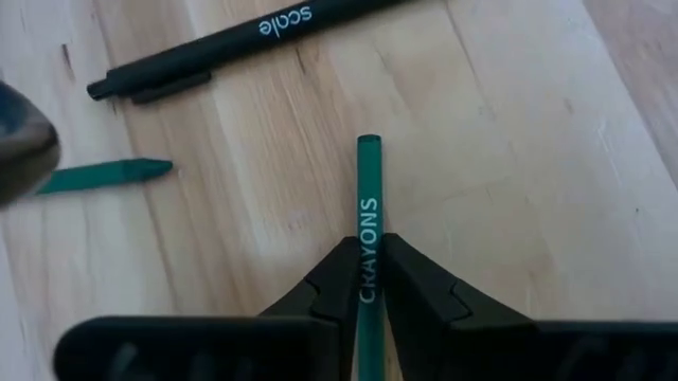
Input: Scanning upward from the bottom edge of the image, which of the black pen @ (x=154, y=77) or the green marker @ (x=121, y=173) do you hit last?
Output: the black pen
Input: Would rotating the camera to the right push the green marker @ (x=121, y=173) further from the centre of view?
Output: yes
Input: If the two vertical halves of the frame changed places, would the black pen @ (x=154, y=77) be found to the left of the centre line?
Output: no
